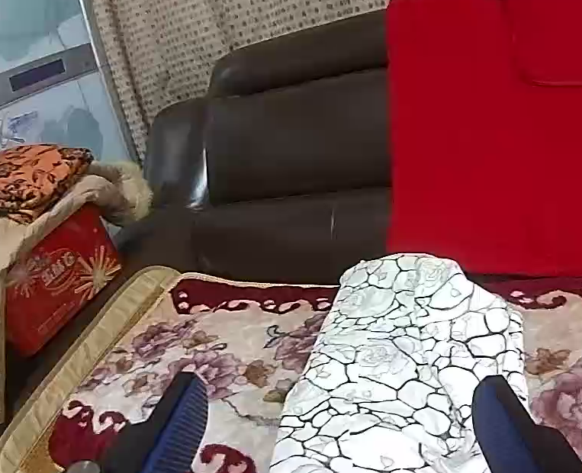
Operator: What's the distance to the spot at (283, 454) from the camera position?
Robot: 0.379 m
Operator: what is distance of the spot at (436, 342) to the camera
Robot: 0.439 m
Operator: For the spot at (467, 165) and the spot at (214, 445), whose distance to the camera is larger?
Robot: the spot at (467, 165)
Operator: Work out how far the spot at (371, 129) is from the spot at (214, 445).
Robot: 0.593 m
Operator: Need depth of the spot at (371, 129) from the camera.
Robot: 0.830 m
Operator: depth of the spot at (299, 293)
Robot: 0.814 m
